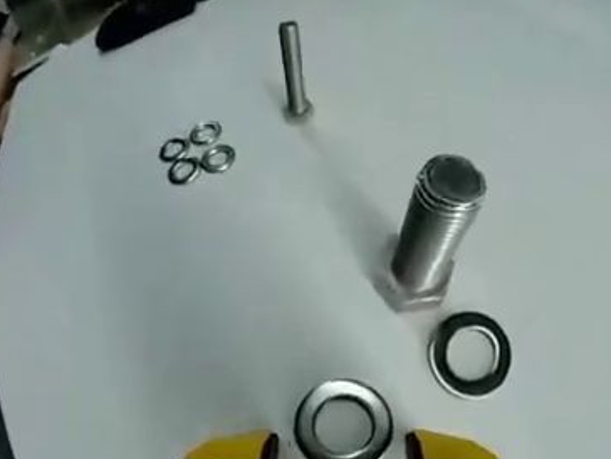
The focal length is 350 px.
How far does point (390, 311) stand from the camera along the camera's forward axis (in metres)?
0.137

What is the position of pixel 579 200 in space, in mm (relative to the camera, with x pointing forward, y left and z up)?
(157, -154, 22)

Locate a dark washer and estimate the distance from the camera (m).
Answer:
(470,353), 0.124 m

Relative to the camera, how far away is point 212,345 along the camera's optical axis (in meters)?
0.136

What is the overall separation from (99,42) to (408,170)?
13.14 inches

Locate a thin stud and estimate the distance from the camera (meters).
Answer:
(294, 68), 0.169 meters

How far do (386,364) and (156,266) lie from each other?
112 millimetres

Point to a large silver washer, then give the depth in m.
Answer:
(346, 427), 0.115 m

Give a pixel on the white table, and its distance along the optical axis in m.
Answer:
(605, 179), 0.165 m

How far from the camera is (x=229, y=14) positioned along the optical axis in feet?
0.966

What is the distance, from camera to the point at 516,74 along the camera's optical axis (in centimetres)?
21.9

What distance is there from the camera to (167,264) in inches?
6.21

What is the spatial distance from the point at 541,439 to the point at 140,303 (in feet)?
0.608

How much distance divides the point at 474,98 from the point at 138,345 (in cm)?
23.7

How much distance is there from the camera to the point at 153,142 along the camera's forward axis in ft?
0.668

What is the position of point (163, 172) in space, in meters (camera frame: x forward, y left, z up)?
(0.189, 0.080, 0.034)

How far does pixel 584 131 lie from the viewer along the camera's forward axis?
0.187m

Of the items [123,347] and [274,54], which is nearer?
[123,347]

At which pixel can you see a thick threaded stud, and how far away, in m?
[433,232], 0.097 m

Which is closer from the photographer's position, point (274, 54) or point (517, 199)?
point (517, 199)

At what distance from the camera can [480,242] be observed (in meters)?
0.149
